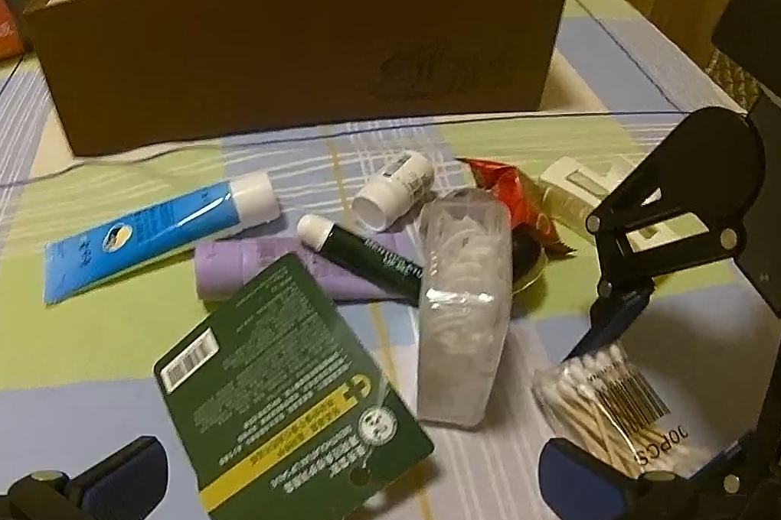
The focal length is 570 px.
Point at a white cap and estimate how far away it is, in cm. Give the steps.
Location: (253, 193)
Edges: (248, 175), (262, 223)
Size in the image = √((262 - 248)² + (223 - 175)²) = 50 px
Real size ≈ 2.7 cm
Depth = focal length · real size / size in the image = 570 · 2.7 / 50 = 30.8 cm
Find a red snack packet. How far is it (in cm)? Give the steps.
Location: (508, 183)
Edges: (487, 160), (562, 256)
Size in the image = √((562 - 487)² + (256 - 160)²) = 122 px
Real size ≈ 6.7 cm
Depth = focal length · real size / size in the image = 570 · 6.7 / 122 = 31.3 cm
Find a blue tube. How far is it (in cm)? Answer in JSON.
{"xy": [104, 252], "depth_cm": 28.7}
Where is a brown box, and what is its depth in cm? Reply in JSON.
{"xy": [270, 7], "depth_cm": 29.4}
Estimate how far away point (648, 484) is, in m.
0.09
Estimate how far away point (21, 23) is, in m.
0.41
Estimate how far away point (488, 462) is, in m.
0.23
